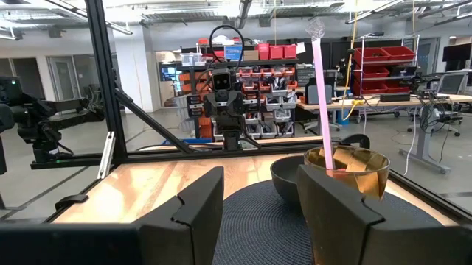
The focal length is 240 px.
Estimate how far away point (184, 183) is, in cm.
59.0
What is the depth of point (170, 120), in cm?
465.2
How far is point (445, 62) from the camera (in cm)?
422.6
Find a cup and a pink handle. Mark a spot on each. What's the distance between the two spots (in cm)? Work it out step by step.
Cup: pixel (361, 165), depth ≈ 29.1 cm
Pink handle: pixel (315, 43), depth ≈ 20.9 cm
Offset in the image plane ≈ 14.6 cm
Depth offset = 29.1 - 20.9 = 8.2 cm
Distance = sqrt(offset in the image plane^2 + depth offset^2) = sqrt(14.6^2 + 8.2^2) = 16.7 cm
